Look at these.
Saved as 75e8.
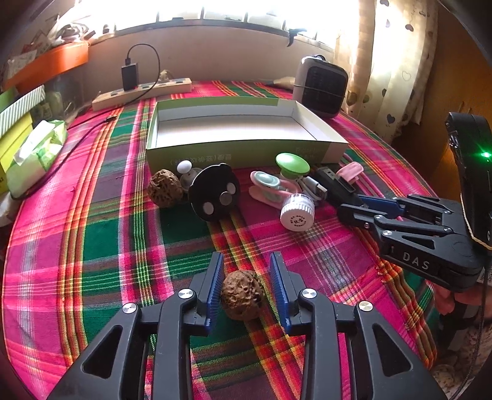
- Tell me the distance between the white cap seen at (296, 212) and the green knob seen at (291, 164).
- 48 millimetres
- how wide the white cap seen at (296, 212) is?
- 26 millimetres
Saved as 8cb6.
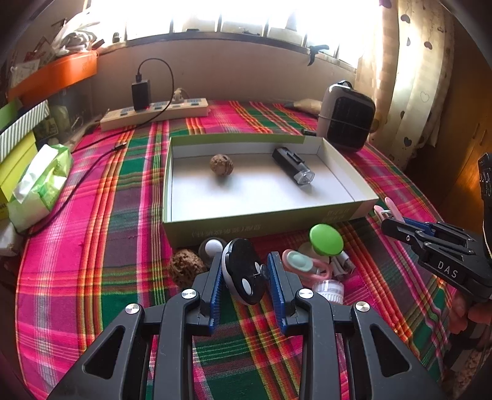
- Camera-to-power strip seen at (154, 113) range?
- 328 millimetres
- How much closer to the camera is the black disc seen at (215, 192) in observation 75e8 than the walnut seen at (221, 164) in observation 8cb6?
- 68 millimetres
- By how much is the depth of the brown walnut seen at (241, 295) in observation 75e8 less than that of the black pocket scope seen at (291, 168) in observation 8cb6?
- 143 millimetres
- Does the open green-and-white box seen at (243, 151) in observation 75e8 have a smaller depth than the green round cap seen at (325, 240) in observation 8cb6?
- nope
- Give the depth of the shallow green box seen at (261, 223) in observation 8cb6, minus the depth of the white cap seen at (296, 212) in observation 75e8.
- 22 millimetres
